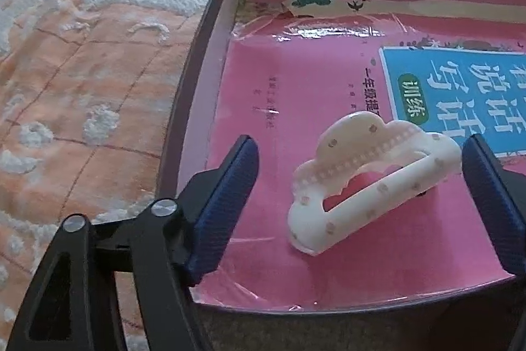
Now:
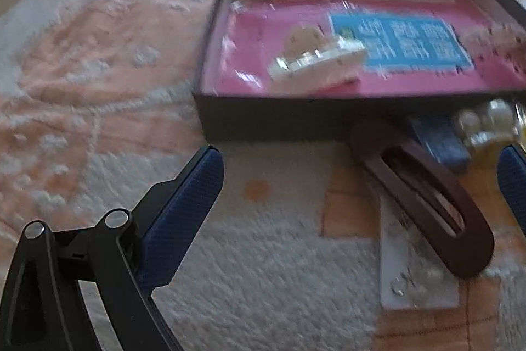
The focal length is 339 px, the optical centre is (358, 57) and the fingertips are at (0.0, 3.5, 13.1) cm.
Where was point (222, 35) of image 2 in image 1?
[212, 89]
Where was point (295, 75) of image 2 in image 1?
[337, 220]
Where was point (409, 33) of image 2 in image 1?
[498, 85]
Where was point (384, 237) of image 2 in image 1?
out of view
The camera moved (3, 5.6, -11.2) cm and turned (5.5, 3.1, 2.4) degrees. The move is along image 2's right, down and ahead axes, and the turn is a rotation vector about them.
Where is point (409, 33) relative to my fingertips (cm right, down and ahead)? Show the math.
Match in image 1: (498, 85)
Lens distortion: small
With the camera's turn undone = (498, 85) rotated by (-5.5, -3.1, -2.4) degrees = (480, 112)
Shift in y = 112 - 33 = 79 px
Pixels from centre = 112 - 57 = 55 px
Depth = (focal length * move down - pixels from centre * move ahead) / shift = (339 * 5.6 - 55 * (-11.2)) / 79 = (1898.4 - (-616)) / 79 = 2514.4 / 79 = 31.8 cm
Right of the camera = (x - centre x) * depth / focal length = (409 - 358) * 31.8 / 339 = 4.8 cm
Down from the camera = (y - centre y) * depth / focal length = (33 - 57) * 31.8 / 339 = -2.3 cm
Offset = (right, down, depth) - fingertips = (4.8, -2.3, 31.8) - (0.0, 3.5, 13.1) = (4.8, -5.8, 18.7) cm
Would the fingertips close on that exact spot? no
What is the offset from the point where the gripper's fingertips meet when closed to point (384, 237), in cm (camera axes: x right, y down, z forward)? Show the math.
Match in image 1: out of view, so can't triangulate
Depth: about 15.0 cm
Right of the camera: about 1.3 cm
Down from the camera: about 8.9 cm
Offset = (right, down, depth) - fingertips = (1.3, 8.9, 15.0) - (0.0, 3.5, 13.1) = (1.3, 5.4, 1.9) cm
Would the fingertips close on that exact spot? no
